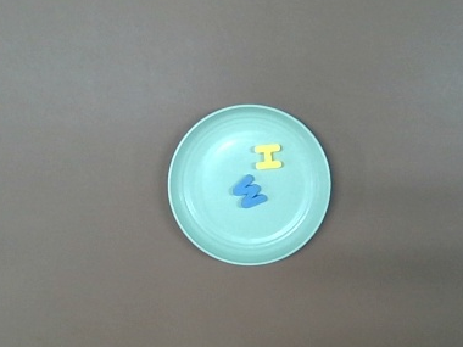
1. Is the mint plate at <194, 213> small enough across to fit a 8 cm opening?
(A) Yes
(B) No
B
